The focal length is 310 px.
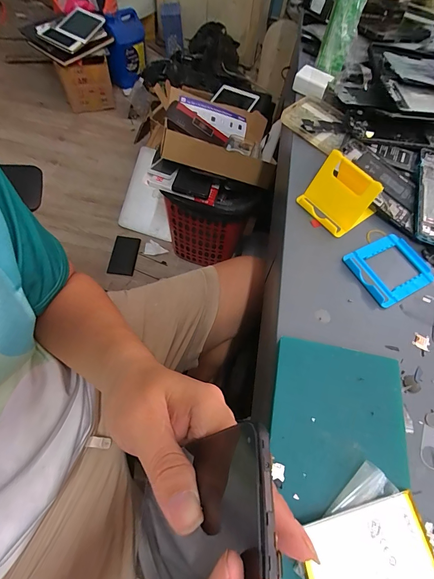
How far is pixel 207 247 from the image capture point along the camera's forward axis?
1068 mm

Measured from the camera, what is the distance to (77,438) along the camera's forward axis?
37.4 cm

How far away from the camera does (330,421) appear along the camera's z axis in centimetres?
23.5

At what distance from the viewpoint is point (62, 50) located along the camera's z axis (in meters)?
1.417

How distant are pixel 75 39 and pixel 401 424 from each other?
182.7cm

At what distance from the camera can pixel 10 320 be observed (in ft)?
0.935

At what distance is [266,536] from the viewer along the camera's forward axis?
0.366 ft

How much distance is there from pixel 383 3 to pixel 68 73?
53.62 inches

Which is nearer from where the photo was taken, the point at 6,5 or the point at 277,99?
the point at 277,99

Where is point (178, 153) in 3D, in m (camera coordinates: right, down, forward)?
(-0.097, -0.349, 0.837)

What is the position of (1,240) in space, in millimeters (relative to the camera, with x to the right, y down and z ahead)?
(-175, -39, 271)

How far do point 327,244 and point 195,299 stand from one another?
25.0 cm

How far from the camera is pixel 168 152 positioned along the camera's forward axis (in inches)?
33.13

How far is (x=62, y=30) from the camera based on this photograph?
142.5 cm

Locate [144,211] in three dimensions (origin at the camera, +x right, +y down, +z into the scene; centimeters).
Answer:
(-27.4, -29.6, 124.7)

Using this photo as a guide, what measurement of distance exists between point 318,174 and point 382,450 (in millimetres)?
288

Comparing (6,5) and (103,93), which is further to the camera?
(6,5)

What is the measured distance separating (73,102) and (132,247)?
853 mm

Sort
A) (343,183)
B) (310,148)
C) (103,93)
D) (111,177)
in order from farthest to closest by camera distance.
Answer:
(103,93) > (111,177) > (310,148) > (343,183)

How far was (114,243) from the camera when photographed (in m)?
1.231

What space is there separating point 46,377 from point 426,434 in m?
0.392

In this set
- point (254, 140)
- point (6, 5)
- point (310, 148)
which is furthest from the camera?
point (6, 5)
